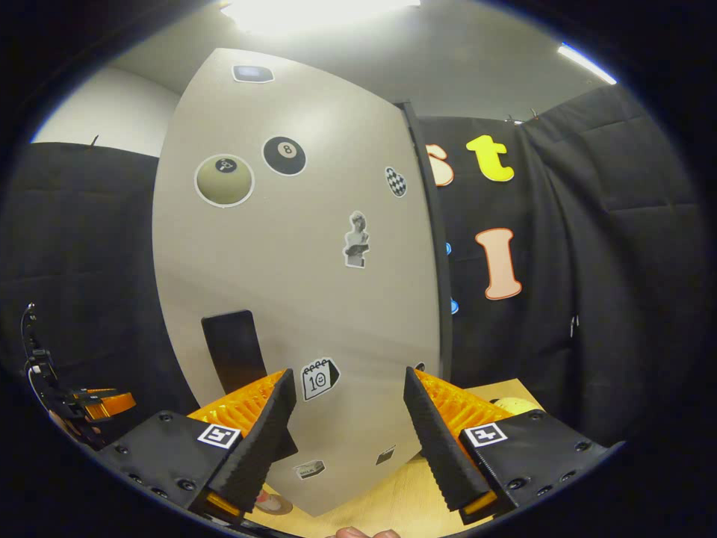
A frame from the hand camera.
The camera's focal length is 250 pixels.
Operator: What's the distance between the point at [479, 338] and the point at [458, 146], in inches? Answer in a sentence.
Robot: distance from the point at [479, 338] to the point at [458, 146] is roughly 36.9 in
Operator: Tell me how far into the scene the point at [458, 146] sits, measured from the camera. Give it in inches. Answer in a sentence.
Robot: From the viewpoint of this photo, the point at [458, 146] is 35.0 in away.
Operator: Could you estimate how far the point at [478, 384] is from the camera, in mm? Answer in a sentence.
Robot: From the viewpoint of this photo, the point at [478, 384] is 820 mm away.
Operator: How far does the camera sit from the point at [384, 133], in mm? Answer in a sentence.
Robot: The distance between the lens and the point at [384, 133] is 301 mm.
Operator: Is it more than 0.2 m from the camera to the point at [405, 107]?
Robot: Yes
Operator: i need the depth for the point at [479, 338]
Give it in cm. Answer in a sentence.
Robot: The point at [479, 338] sits 83.0 cm from the camera.
